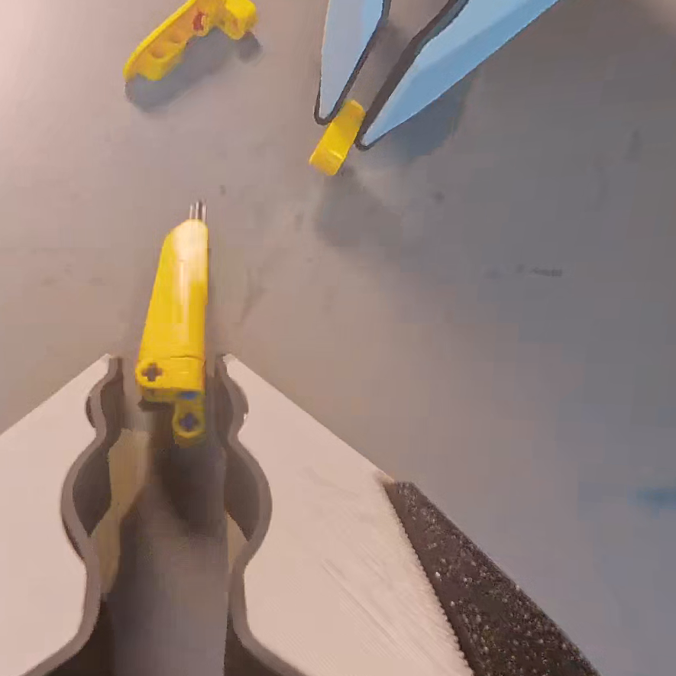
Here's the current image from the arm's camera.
the spot at (520,631)–the spot at (625,263) distance (inches): 7.1
the spot at (59,286) z-depth (inches): 5.9
depth reading for the spot at (243,289) (inches): 6.8
closer to camera (the spot at (345,290) vs the spot at (493,625)): spot at (493,625)
the spot at (625,263) or the spot at (509,6) farther away: spot at (625,263)
